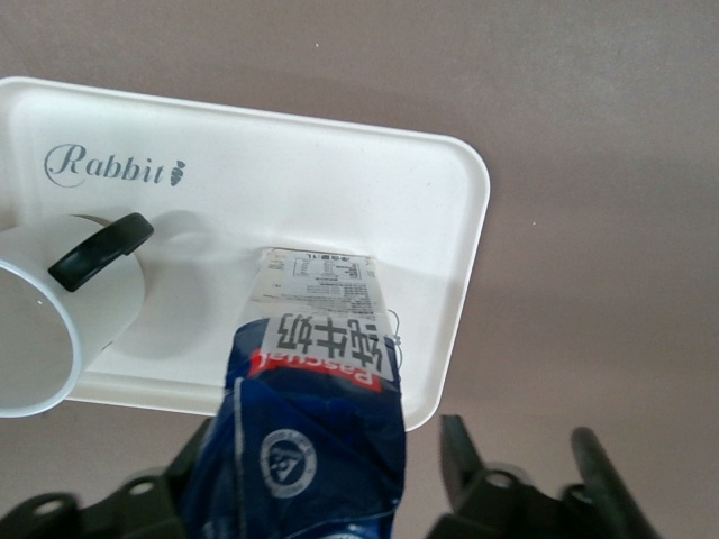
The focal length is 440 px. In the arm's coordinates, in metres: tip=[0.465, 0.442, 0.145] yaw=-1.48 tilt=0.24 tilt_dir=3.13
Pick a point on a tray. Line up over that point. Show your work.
Tray: at (230, 182)
Spot straight below the gripper: (349, 284)
Error right in the picture ≈ -0.073 m
Error up in the picture ≈ 0.071 m
Picture right, in the arm's axes = (cos(yaw), sin(yaw)) = (cos(-1.48), sin(-1.48)) = (0.091, -0.996)
Picture up, in the arm's axes = (-sin(yaw), cos(yaw)) = (0.996, 0.091)
Move = error right × picture right + error up × picture up = -0.073 × (0.091, -0.996) + 0.071 × (0.996, 0.091) = (0.064, 0.079) m
Target = tip + move = (0.465, 0.442) + (0.064, 0.079) = (0.529, 0.521) m
Distance to move = √(0.064² + 0.079²) = 0.102 m
Already lined up (within 0.02 m)? 0.102 ≥ 0.02, so no
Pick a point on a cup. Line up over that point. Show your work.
Cup: at (71, 291)
Spot straight below the gripper: (349, 284)
Error right in the picture ≈ -0.135 m
Error up in the picture ≈ 0.029 m
Picture right, in the arm's axes = (cos(yaw), sin(yaw)) = (cos(-1.48), sin(-1.48)) = (0.091, -0.996)
Picture up, in the arm's axes = (-sin(yaw), cos(yaw)) = (0.996, 0.091)
Move = error right × picture right + error up × picture up = -0.135 × (0.091, -0.996) + 0.029 × (0.996, 0.091) = (0.017, 0.137) m
Target = tip + move = (0.465, 0.442) + (0.017, 0.137) = (0.482, 0.579) m
Distance to move = √(0.017² + 0.137²) = 0.138 m
Already lined up (within 0.02 m)? 0.138 ≥ 0.02, so no
